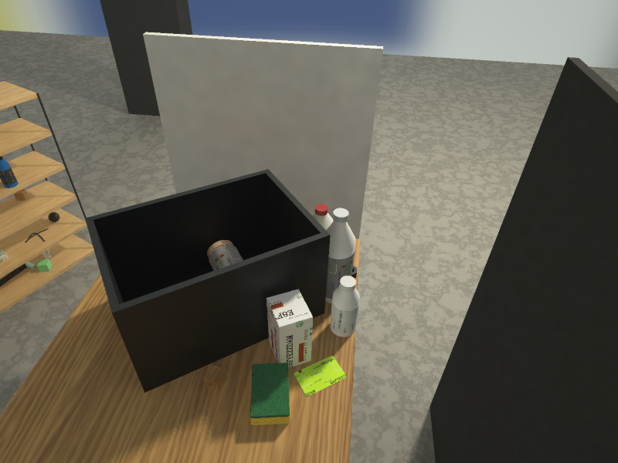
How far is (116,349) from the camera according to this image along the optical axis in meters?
0.840

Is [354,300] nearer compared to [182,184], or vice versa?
[354,300]

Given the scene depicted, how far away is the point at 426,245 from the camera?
230.7cm

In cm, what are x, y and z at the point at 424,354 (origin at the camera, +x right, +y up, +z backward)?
(47.8, -51.0, -177.4)

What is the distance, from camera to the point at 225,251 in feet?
2.981

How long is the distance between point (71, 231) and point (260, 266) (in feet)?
5.529

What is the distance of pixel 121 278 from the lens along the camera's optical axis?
2.979 ft

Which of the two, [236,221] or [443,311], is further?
[443,311]

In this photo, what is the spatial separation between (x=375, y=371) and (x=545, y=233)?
1.067m

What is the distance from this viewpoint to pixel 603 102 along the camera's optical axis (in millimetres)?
666

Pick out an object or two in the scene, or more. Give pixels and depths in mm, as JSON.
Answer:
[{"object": "card", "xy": [320, 376], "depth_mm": 804}, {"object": "box", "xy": [290, 328], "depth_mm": 741}, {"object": "bottle", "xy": [339, 251], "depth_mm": 845}]

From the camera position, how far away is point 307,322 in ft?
2.463

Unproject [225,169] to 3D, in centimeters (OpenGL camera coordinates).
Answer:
(-26.0, 19.5, -134.3)

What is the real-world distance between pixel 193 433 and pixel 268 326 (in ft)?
0.729

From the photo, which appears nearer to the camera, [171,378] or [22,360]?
[171,378]

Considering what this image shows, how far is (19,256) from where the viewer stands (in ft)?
6.269

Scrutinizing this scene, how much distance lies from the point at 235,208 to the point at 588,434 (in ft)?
2.448

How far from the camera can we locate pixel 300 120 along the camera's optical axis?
3.968 ft
